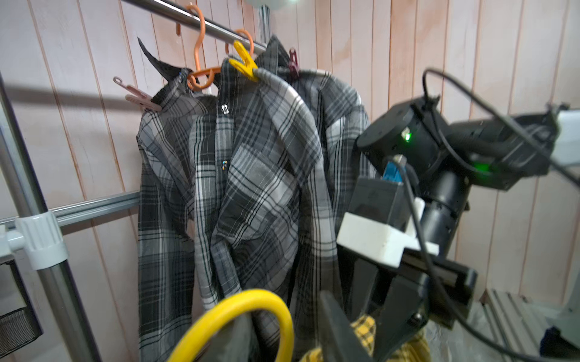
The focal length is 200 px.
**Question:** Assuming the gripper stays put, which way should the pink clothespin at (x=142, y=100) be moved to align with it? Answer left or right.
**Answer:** right

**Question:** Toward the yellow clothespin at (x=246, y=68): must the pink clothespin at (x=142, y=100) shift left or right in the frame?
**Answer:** right

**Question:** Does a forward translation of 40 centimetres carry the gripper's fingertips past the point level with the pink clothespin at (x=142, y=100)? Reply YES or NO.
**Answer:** YES

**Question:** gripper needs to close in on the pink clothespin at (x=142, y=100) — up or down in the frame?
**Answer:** up

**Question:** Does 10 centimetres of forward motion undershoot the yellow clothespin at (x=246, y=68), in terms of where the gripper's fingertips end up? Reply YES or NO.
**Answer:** YES

